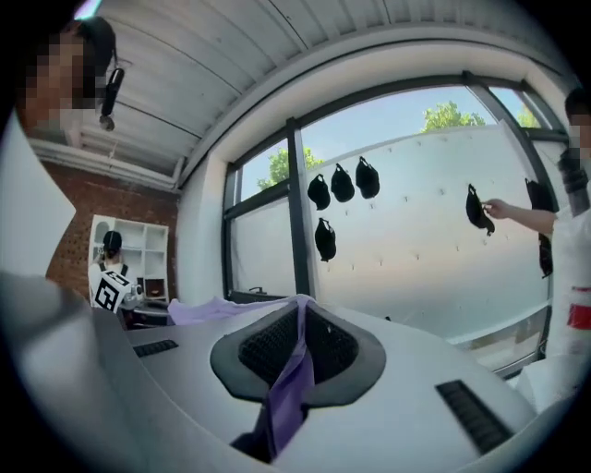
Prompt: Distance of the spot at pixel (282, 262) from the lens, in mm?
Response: Around 1067 mm

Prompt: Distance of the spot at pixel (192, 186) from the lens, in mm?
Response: Around 1558 mm

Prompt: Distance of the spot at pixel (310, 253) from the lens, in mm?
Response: Around 855 mm

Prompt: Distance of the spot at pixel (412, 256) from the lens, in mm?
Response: Around 583 mm

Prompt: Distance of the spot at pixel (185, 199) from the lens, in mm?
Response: Around 1681 mm

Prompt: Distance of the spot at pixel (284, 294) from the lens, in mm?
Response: Around 1025 mm

